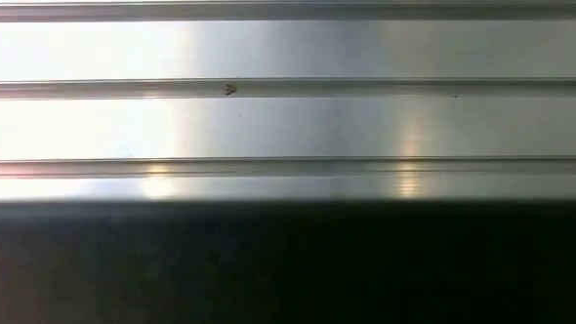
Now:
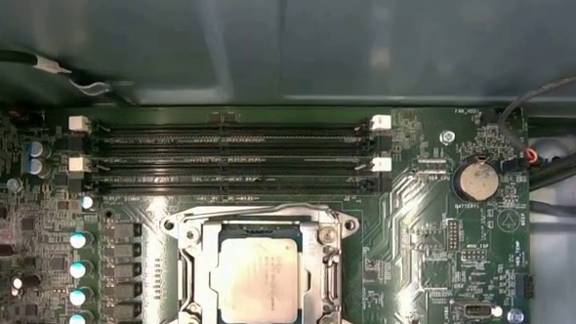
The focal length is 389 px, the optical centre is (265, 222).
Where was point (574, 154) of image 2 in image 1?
out of view
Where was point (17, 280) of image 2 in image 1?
out of view
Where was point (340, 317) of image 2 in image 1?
out of view
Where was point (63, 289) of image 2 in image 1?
out of view
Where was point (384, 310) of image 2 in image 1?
out of view
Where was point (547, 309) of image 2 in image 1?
out of view
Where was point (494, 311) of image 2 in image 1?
out of view
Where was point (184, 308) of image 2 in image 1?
out of view
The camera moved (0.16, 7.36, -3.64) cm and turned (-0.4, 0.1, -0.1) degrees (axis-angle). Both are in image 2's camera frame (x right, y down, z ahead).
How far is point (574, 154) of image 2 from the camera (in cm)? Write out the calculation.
Match in image 1: out of view, so can't triangulate
Depth by eye ≈ 21.2 cm
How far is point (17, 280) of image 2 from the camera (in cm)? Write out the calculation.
Match in image 1: out of view, so can't triangulate
Depth by eye ≈ 18.9 cm
